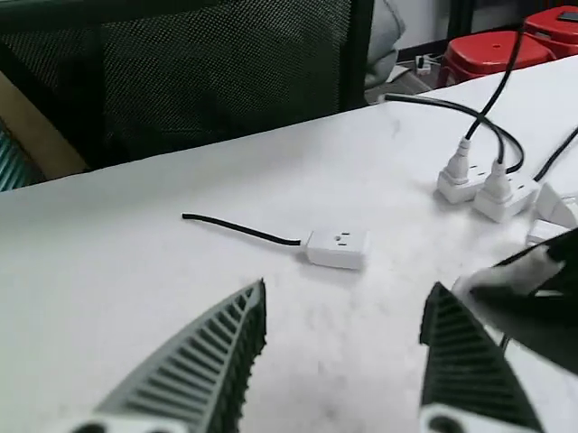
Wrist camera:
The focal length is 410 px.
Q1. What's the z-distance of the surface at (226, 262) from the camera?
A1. 35.9 centimetres

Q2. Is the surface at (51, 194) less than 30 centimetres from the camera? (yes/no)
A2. no

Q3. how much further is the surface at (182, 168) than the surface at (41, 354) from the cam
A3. 17.4 centimetres

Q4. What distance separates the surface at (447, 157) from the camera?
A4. 42.2 centimetres

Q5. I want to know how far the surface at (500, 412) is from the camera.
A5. 7.9 centimetres

